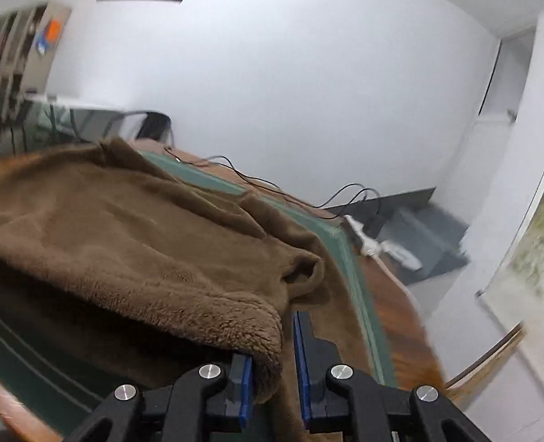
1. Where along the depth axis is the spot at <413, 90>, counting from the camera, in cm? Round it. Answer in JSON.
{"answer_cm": 182}
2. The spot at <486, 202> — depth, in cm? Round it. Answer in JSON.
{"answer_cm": 137}
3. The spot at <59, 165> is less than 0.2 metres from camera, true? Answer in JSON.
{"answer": false}
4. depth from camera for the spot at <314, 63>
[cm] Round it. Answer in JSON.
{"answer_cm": 188}
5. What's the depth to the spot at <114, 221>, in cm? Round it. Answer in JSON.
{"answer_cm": 34}
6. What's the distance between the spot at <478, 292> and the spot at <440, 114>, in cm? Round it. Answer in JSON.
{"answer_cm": 145}
